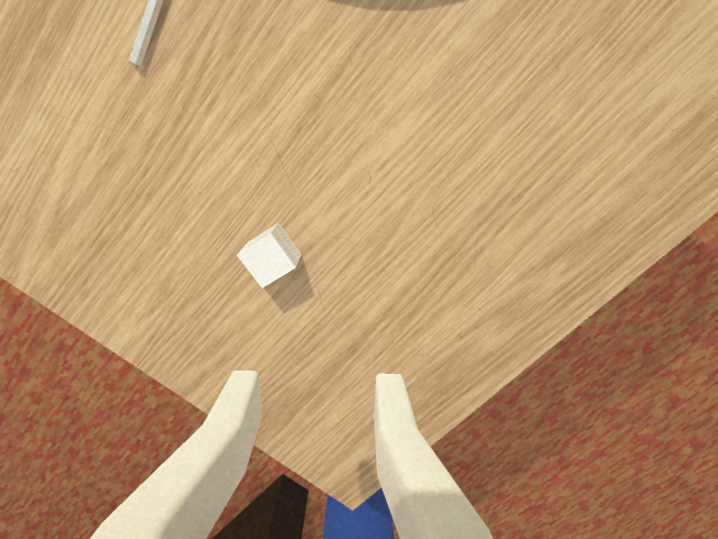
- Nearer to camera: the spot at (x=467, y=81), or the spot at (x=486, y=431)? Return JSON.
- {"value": "spot at (x=467, y=81)"}
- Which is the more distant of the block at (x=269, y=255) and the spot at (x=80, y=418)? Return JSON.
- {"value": "spot at (x=80, y=418)"}
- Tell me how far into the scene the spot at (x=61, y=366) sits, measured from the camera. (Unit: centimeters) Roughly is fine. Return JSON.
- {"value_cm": 138}
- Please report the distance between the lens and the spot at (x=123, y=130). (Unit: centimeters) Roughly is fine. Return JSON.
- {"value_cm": 24}
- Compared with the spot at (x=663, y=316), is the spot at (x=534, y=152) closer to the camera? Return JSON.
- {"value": true}
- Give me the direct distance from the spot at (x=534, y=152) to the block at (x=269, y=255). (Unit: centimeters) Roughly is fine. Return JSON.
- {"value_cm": 15}
